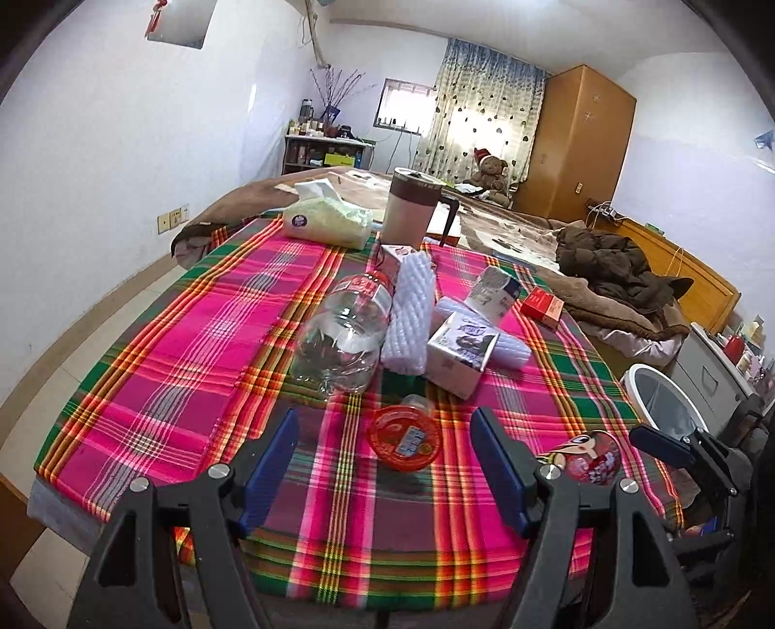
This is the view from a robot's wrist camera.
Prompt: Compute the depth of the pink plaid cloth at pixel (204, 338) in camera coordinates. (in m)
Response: 0.222 meters

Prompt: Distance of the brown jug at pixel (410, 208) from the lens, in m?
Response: 0.437 meters

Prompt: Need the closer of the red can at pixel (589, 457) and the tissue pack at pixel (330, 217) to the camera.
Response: the red can

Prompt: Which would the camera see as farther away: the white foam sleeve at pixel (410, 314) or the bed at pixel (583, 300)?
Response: the bed

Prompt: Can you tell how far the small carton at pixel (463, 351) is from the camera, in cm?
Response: 22.9 centimeters

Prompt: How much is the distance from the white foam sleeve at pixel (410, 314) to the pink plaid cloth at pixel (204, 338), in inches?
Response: 6.8 inches

